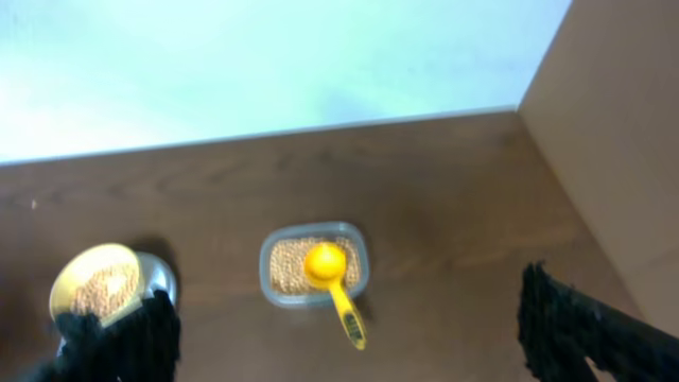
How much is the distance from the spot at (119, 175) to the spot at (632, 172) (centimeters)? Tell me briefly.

Going straight from the spot at (119, 175) to the spot at (632, 172) covers 92.4 cm.

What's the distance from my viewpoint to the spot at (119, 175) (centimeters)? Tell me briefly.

The estimated depth of the spot at (119, 175) from the camera is 70.0 cm.

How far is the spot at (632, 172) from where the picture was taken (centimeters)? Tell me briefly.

The estimated depth of the spot at (632, 172) from the camera is 53.5 cm.

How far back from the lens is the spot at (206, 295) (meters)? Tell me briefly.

From the viewpoint of this photo, the spot at (206, 295) is 0.563 m away.

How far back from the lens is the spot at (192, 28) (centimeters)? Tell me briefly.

The distance between the lens and the spot at (192, 28) is 54.4 cm.

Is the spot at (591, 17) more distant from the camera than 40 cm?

Yep.

